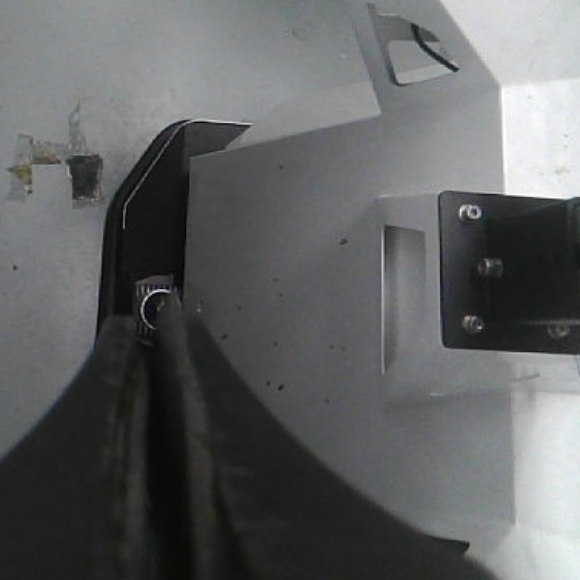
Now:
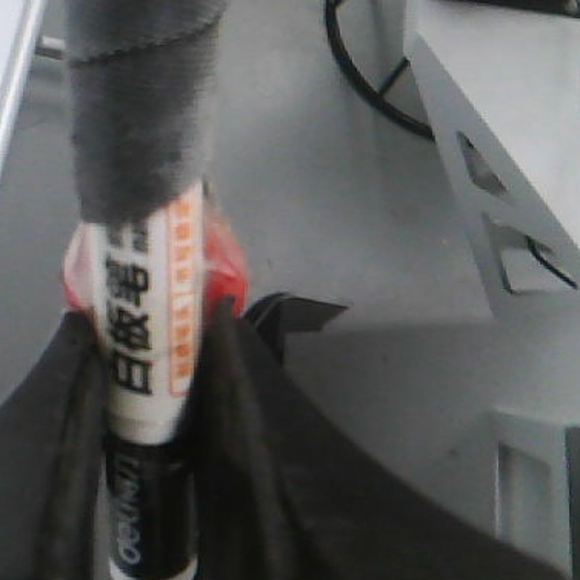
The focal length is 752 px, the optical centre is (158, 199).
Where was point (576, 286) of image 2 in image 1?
[457, 70]
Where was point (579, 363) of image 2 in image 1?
[457, 144]
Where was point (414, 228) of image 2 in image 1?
[313, 46]
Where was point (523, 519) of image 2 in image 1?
[406, 292]
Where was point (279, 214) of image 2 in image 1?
[180, 41]
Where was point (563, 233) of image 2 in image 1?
[444, 14]
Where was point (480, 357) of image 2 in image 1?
[369, 152]
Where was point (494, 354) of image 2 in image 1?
[381, 147]
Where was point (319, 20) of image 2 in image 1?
out of view
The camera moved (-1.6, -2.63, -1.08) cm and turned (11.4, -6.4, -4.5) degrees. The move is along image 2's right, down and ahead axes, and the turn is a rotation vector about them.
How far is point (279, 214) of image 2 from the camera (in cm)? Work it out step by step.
Match in image 1: (180, 41)
Lens distortion: small
With the camera's turn undone = (180, 41) rotated by (-11.4, 6.4, 4.5) degrees = (270, 198)
Shift in y = 198 - 214 = -16 px
Pixels from centre = 198 - 199 = -1 px
Depth = (focal length · move down - pixels from centre · move ahead) / shift = (752 · (-2.63) - (-1) · (-1.08)) / (-16) = (-1977.76 - 1.08) / (-16) = -1978.84 / (-16) = 123.7 cm
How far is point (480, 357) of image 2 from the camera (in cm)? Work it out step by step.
Match in image 1: (369, 152)
Lens distortion: small
With the camera's turn undone = (369, 152) rotated by (-11.4, 6.4, 4.5) degrees = (463, 325)
Shift in y = 325 - 357 = -32 px
Pixels from centre = 325 - 199 = 126 px
Depth = (focal length · move down - pixels from centre · move ahead) / shift = (752 · (-2.63) - 126 · (-1.08)) / (-32) = (-1977.76 - (-136.08)) / (-32) = -1841.68 / (-32) = 57.6 cm
